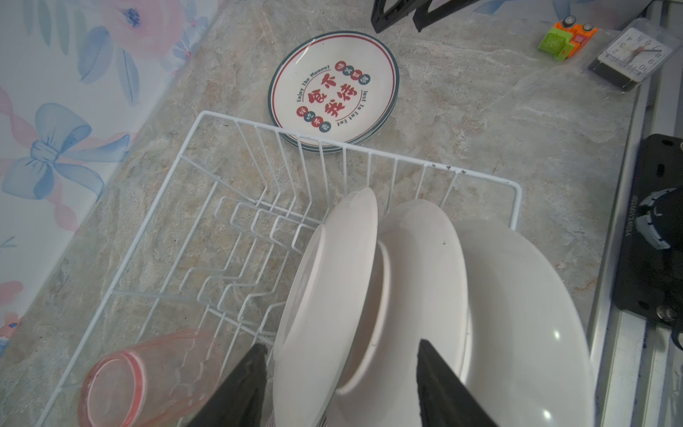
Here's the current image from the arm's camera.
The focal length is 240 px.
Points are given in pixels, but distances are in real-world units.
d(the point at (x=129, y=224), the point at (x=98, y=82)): 22.8 cm
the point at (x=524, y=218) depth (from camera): 28.8 cm
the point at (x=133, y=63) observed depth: 43.3 cm
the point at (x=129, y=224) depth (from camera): 39.6 cm
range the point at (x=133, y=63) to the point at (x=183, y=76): 7.5 cm
